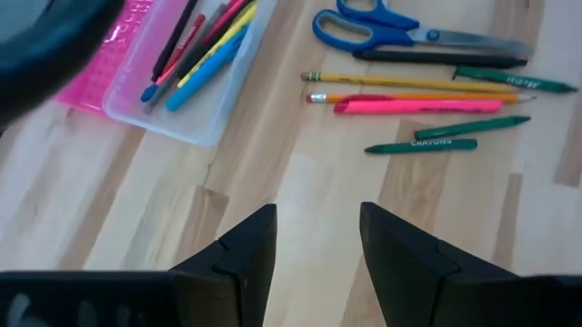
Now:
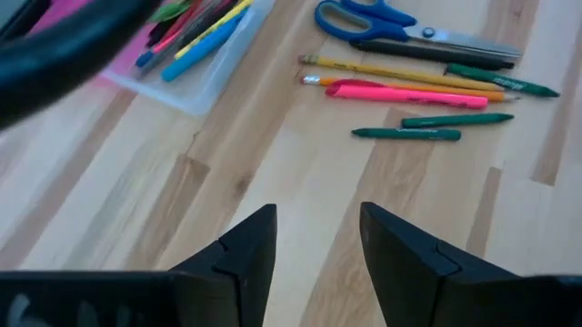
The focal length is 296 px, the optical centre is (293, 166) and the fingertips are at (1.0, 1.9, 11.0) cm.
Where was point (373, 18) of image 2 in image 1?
[373, 25]
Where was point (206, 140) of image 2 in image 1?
[221, 169]
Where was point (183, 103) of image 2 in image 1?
[192, 134]
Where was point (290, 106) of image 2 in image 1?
[300, 127]
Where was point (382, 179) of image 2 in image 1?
[401, 195]
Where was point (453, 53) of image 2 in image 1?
[460, 54]
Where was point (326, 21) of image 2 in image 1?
[325, 33]
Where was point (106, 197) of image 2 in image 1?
[134, 234]
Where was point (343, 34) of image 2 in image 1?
[344, 45]
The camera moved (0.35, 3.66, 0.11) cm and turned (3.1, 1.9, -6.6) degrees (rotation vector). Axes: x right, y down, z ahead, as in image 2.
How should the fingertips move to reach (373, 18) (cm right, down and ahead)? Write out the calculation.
Same point in image 1: (373, 25)
Lens distortion: small
Corrected for the turn = (373, 25) rotated by (-3.1, -1.9, 6.6) degrees = (375, 54)
Shift in y = 54 - 18 = 36 px
Pixels from centre = 54 - 166 = -112 px
Depth = (focal length × move down - pixels from centre × move ahead) / shift = (296 × 3.66 - (-112) × 0.11) / 36 = (1083.36 - (-12.32)) / 36 = 1095.68 / 36 = 30.4 cm
Right of the camera ≈ 8.3 cm
Down from the camera ≈ -15.4 cm
Offset = (right, down, depth) - fingertips = (8.3, -15.4, 30.4) - (1.0, 1.9, 11.0) = (7.3, -17.3, 19.4) cm
Is that point where the fingertips would close? no
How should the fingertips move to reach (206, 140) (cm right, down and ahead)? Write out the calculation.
Same point in image 1: (221, 169)
Lens distortion: small
Corrected for the turn = (221, 169) rotated by (-3.1, -1.9, 6.6) degrees = (210, 176)
Shift in y = 176 - 140 = 36 px
Pixels from centre = 176 - 166 = 10 px
Depth = (focal length × move down - pixels from centre × move ahead) / shift = (296 × 3.66 - 10 × 0.11) / 36 = (1083.36 - 1.1) / 36 = 1082.26 / 36 = 30.1 cm
Right of the camera = (x - centre x) × depth / focal length = (206 - 293) × 30.1 / 296 = -8.8 cm
Down from the camera = (y - centre y) × depth / focal length = (140 - 166) × 30.1 / 296 = -2.6 cm
Offset = (right, down, depth) - fingertips = (-8.8, -2.6, 30.1) - (1.0, 1.9, 11.0) = (-9.8, -4.5, 19.1) cm
Is that point where the fingertips would close? no
